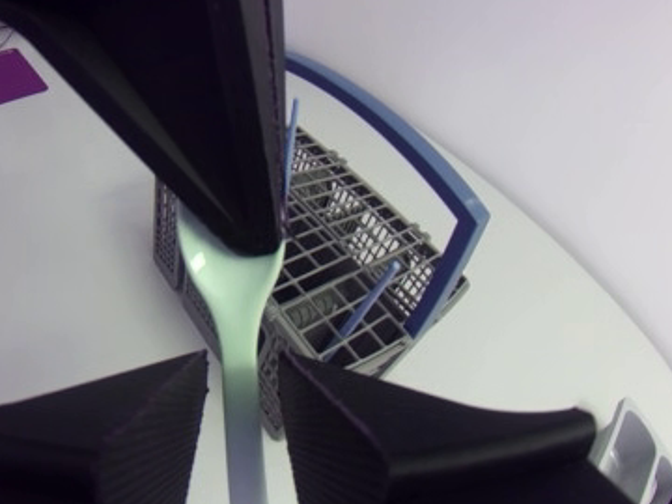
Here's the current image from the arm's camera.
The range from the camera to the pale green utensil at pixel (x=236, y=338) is 9.8 cm.
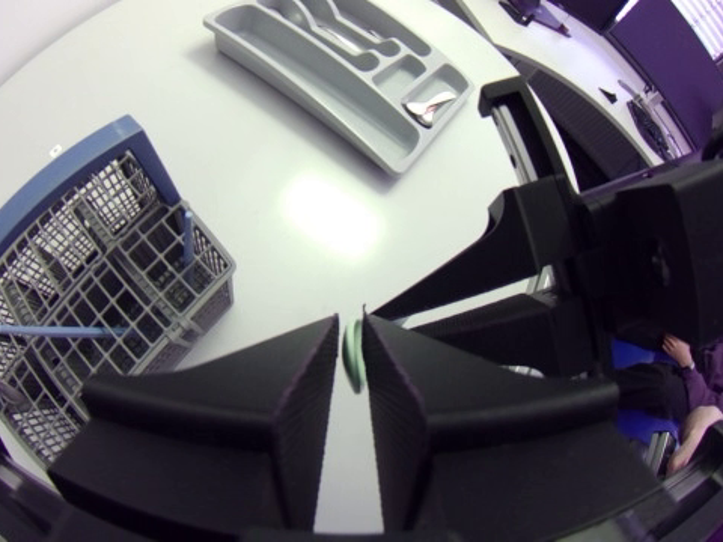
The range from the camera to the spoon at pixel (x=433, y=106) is 47.8 cm.
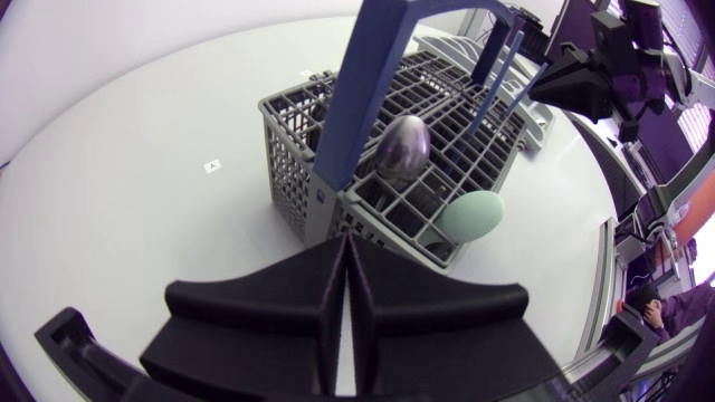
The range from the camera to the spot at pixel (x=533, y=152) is 40.5 cm.
